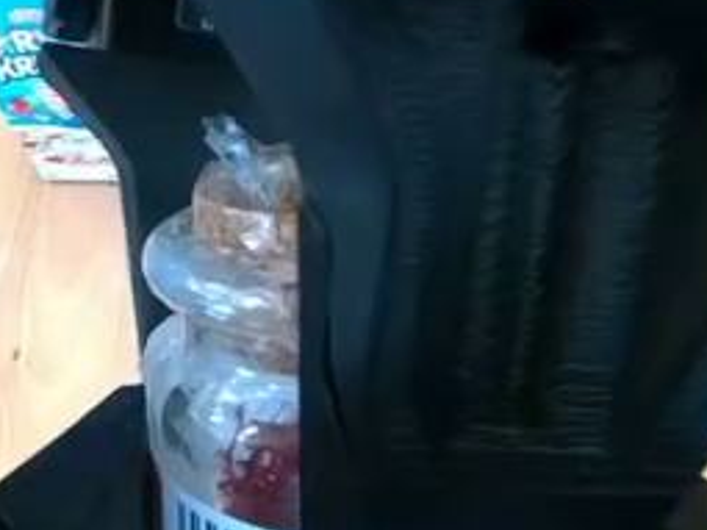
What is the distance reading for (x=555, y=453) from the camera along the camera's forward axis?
6.4cm

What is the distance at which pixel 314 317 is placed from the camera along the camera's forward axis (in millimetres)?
62

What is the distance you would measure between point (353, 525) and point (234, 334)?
0.92 inches

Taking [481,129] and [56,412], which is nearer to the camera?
[481,129]

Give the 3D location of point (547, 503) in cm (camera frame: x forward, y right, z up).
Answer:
(6.6, 1.4, -1.7)

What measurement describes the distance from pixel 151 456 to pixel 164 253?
0.066 feet

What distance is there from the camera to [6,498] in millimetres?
72

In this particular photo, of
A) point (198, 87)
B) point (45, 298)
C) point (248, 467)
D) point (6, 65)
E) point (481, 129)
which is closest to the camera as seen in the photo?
point (481, 129)

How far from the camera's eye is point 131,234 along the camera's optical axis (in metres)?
0.134

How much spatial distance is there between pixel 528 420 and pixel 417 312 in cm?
1.2

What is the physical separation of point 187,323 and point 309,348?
24mm

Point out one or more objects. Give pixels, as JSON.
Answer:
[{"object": "glass jar", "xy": [234, 481]}]

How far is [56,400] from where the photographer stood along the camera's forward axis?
367 mm

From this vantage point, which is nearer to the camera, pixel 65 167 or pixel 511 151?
pixel 511 151

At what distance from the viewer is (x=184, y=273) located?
0.083 m

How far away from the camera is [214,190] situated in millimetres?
85

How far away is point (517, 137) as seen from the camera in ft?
0.171

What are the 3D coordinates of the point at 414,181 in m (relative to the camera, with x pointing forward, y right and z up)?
(0.052, 0.003, 0.005)
